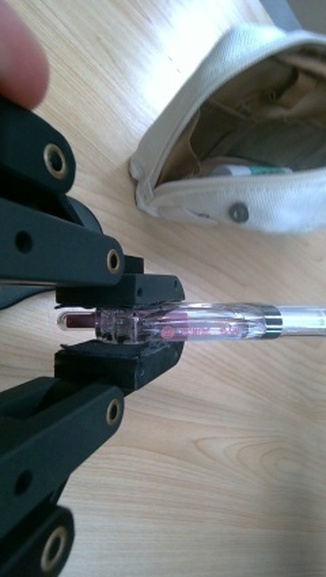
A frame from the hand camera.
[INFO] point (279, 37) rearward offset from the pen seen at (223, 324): 3.4 cm
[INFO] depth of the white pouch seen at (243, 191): 13.5 cm
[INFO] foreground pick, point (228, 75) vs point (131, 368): Point (131, 368)
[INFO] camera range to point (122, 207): 19.1 cm
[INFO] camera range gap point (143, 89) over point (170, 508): 3.4 cm
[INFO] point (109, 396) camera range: 7.3 cm
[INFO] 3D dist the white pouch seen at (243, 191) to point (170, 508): 18.9 cm
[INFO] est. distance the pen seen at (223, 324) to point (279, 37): 13.5 cm
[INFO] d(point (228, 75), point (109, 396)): 14.3 cm
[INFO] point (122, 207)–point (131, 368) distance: 13.6 cm
